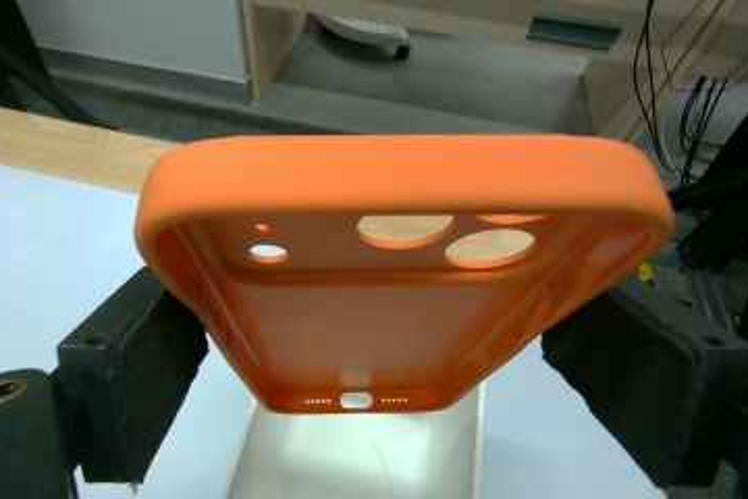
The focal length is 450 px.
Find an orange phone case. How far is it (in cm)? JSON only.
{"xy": [393, 273], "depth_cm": 8.0}
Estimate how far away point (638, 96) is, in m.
1.195
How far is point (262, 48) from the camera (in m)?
1.458
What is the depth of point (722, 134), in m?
1.343
